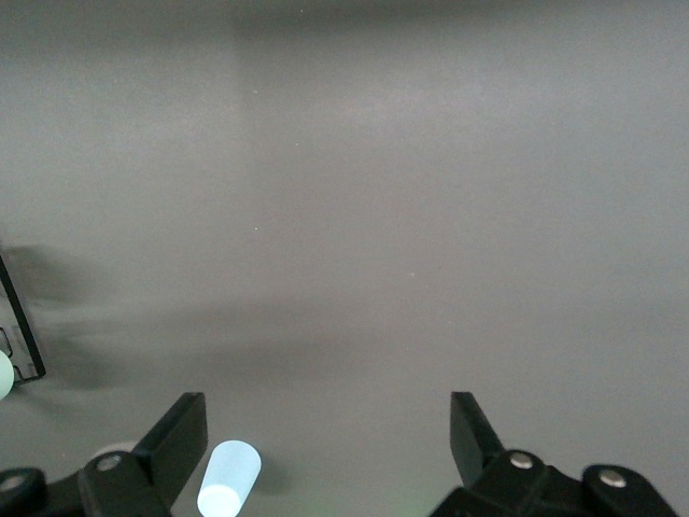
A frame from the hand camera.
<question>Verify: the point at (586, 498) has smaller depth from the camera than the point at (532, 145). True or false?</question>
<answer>True.</answer>
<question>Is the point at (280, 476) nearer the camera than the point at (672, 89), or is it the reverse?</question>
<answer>The point at (672, 89).</answer>
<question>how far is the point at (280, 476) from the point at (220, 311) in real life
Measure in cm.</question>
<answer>Approx. 27.2 centimeters.</answer>
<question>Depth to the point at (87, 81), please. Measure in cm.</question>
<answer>Approx. 51.3 centimeters.</answer>
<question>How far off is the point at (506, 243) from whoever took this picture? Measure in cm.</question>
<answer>Approx. 55.5 centimeters.</answer>
